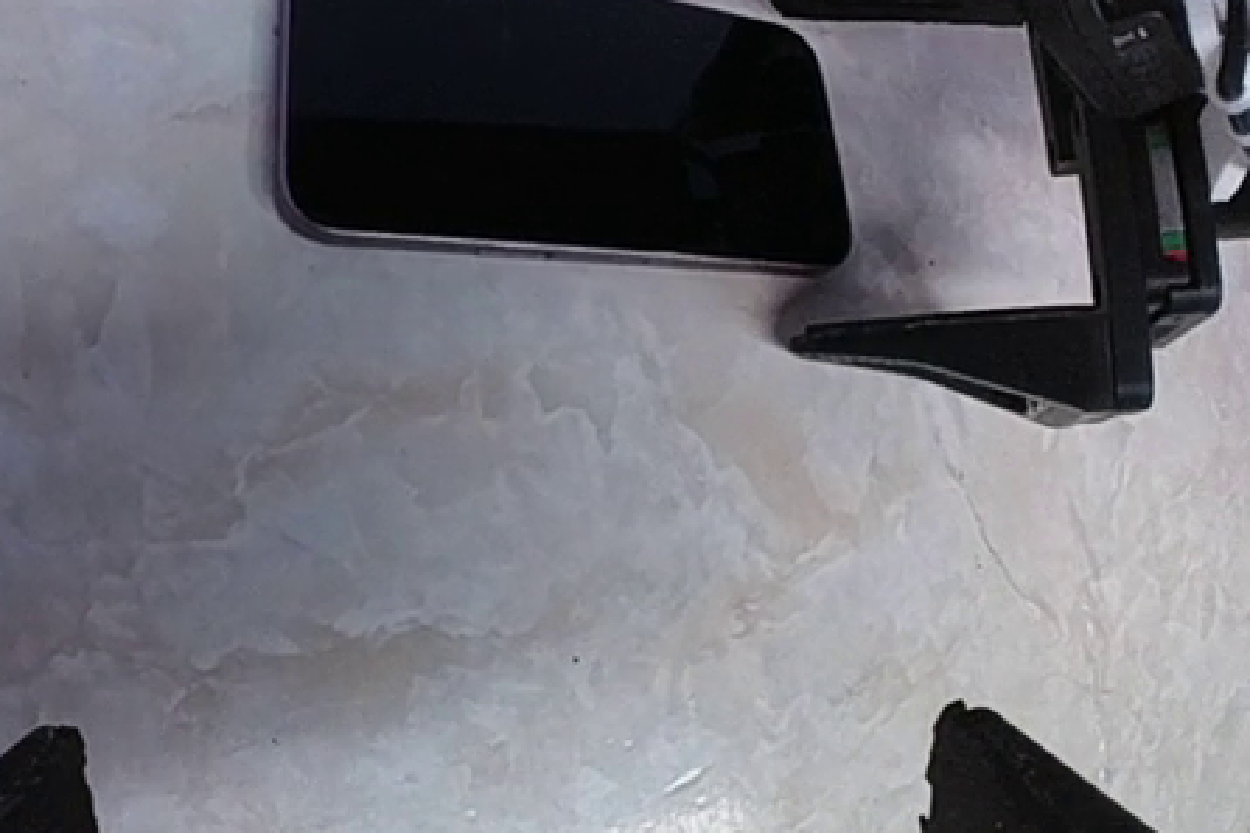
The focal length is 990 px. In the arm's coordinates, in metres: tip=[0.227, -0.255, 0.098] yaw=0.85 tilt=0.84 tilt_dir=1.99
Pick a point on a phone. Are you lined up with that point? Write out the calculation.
Phone: pixel (469, 105)
Where the gripper would land, going straight down: (305, 695)
Gap right in the image ≈ 0.031 m
Gap up in the image ≈ 0.122 m
Image right, in the arm's axes = (cos(yaw), sin(yaw)) = (cos(0.85), sin(0.85)) = (0.660, 0.751)
Image up, in the arm's axes = (-sin(yaw), cos(yaw)) = (-0.751, 0.660)
Move = gap right × image right + gap up × image up = 0.031 × (0.660, 0.751) + 0.122 × (-0.751, 0.660) = (-0.071, 0.104) m
Goal = tip + move = (0.227, -0.255) + (-0.071, 0.104) = (0.156, -0.151) m
Length of the move = √((-0.071)² + 0.104²) = 0.126 m
Lined up (within 0.02 m)? 0.126 ≥ 0.02, so no
